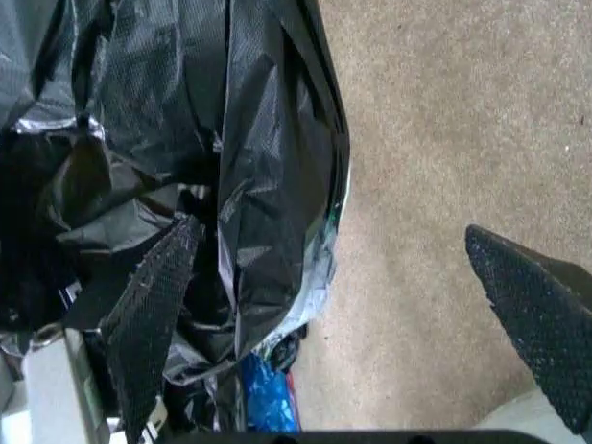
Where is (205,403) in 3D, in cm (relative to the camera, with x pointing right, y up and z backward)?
(-19.9, -29.8, -67.5)

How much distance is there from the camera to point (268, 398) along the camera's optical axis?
76.0 cm

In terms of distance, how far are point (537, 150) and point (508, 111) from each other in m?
0.050

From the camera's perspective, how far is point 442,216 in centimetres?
47.2

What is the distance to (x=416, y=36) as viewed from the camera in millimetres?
473

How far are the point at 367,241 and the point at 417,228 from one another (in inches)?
4.01

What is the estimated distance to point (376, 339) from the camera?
0.589m

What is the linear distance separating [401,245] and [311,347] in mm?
314

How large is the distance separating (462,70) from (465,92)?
23 mm

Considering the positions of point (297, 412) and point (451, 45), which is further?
point (297, 412)

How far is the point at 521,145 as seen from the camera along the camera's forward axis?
39.1cm

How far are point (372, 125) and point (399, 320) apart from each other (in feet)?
0.857

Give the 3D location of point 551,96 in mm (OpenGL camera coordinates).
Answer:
(298, 110, -366)

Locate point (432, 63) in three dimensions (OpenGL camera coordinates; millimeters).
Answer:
(201, 175, -461)

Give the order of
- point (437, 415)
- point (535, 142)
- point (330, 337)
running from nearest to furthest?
point (535, 142) → point (437, 415) → point (330, 337)

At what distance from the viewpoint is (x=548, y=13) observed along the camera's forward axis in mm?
360

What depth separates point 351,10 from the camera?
550 millimetres

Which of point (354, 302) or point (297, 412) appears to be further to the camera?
point (297, 412)

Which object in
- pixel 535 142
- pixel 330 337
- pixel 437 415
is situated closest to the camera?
pixel 535 142

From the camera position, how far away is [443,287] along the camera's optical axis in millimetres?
481

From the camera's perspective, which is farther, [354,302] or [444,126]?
[354,302]

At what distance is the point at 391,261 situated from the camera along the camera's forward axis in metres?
0.546

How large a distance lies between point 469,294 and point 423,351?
0.112 meters
